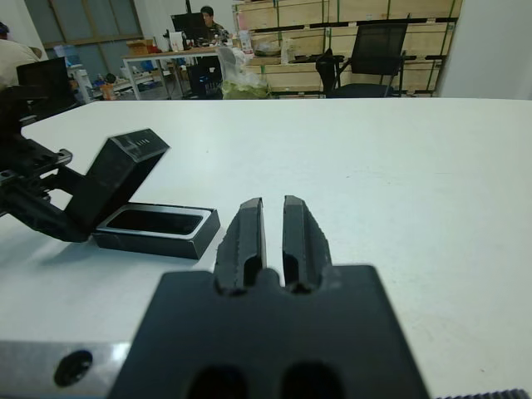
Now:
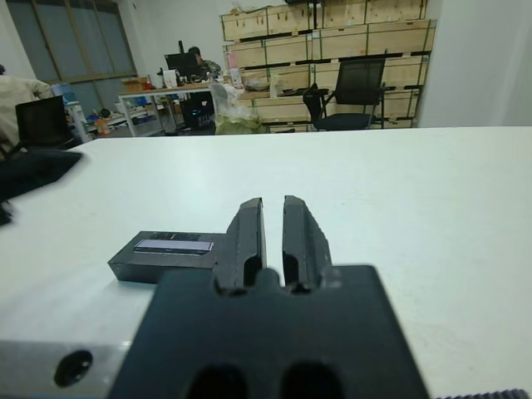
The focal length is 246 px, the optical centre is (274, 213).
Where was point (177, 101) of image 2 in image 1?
[184, 67]
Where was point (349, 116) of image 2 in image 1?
[364, 87]
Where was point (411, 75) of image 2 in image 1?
[435, 43]
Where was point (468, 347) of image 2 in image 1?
[476, 341]
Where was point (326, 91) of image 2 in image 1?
[341, 58]
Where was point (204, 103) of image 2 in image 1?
[211, 70]
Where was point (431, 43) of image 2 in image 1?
[458, 9]
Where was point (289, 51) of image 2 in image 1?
[304, 12]
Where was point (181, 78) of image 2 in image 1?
[188, 41]
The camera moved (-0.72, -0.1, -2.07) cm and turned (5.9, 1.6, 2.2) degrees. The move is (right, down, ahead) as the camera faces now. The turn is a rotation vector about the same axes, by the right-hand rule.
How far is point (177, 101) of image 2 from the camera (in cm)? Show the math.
In image 1: (184, 67)
Lens distortion: small
With the camera's turn undone = (184, 67) rotated by (-5.9, -1.6, -2.2) degrees = (176, 102)
Disparity in x = 176 − 177 = -1 px, too small to triangulate
Depth ≈ 375.2 cm
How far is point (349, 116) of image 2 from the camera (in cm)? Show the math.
In image 1: (364, 87)
Lens distortion: small
With the camera's turn undone = (364, 87) rotated by (-5.9, -1.6, -2.2) degrees = (348, 115)
Disparity in x = 348 − 349 = -1 px, too small to triangulate
Depth ≈ 214.4 cm
